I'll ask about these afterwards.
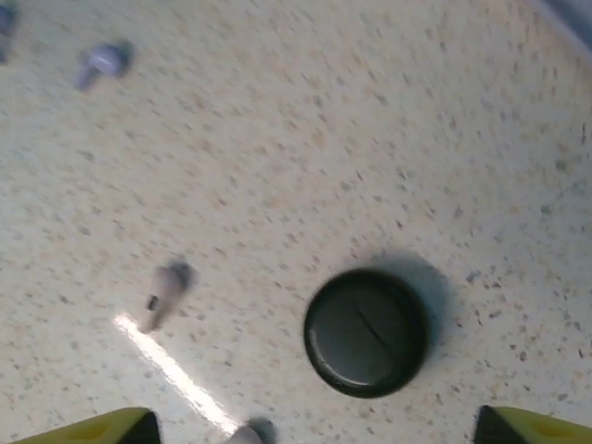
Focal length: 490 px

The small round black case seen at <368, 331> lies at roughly 17.7 cm from the camera.
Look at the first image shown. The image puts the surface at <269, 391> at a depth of 20.8 cm.
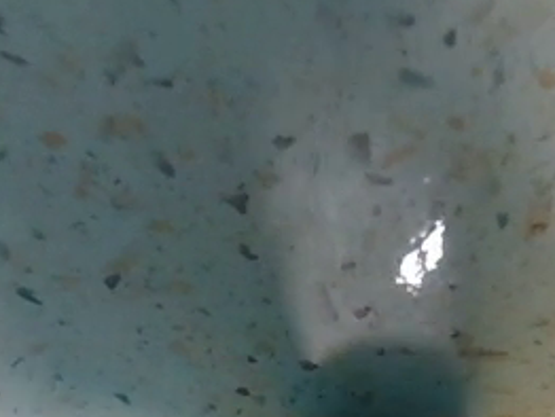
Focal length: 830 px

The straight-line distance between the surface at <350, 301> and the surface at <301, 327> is 0.6 cm.
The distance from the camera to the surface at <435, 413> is 9.3 cm.
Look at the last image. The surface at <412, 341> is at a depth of 8.6 cm.
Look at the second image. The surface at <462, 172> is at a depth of 7.3 cm.
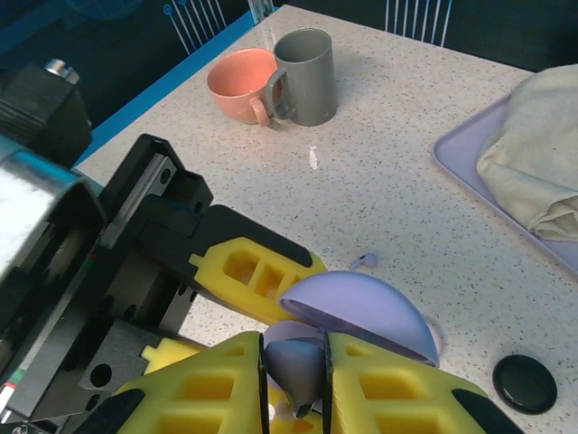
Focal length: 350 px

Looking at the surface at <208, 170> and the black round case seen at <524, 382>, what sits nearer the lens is the black round case seen at <524, 382>.
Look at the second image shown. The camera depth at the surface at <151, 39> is 6.8 cm.
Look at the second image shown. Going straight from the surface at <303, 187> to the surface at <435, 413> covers 3.4 cm.
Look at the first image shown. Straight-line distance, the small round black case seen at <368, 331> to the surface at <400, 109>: 9.1 cm.
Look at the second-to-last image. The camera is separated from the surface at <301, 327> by 8.6 cm.
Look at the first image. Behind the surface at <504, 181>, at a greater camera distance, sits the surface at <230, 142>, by 4.3 cm.
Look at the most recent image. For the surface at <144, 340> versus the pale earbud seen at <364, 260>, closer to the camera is the surface at <144, 340>.
